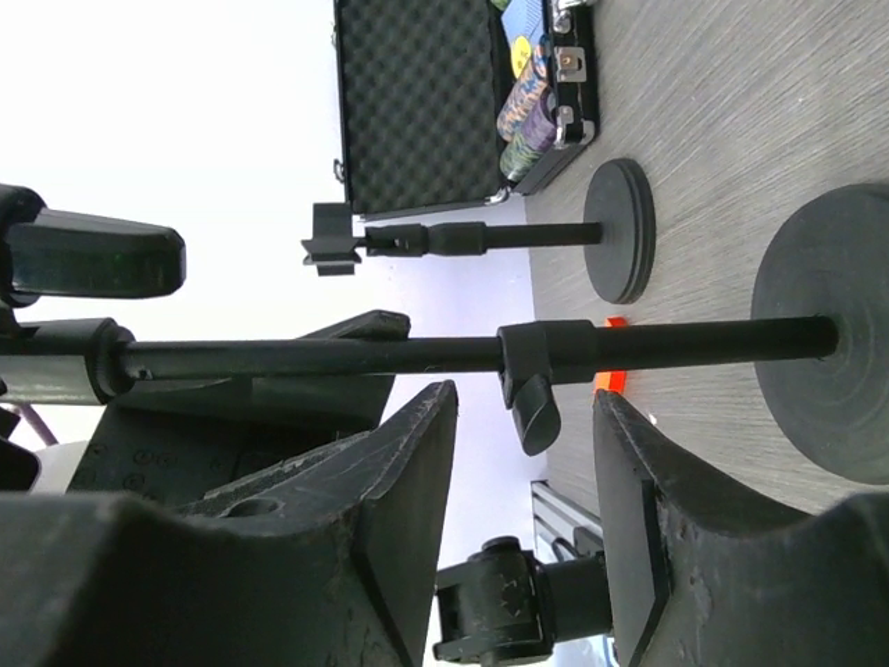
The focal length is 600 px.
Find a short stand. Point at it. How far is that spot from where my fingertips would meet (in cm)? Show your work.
Where the fingertips would meet: pixel (520, 403), depth: about 14.9 cm
Short stand: pixel (617, 232), depth: about 43.1 cm
Ahead = object depth - fingertip depth = 43.1 - 14.9 = 28.2 cm
Right of the fingertips: about 6.4 cm
Down from the fingertips: about -9.0 cm
Straight-line distance = sqrt(ahead^2 + right^2 + down^2) = sqrt(28.2^2 + 6.4^2 + (-9.0)^2) = 30.3 cm
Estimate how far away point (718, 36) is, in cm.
31.9
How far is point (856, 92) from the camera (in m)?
0.230
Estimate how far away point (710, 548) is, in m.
0.051
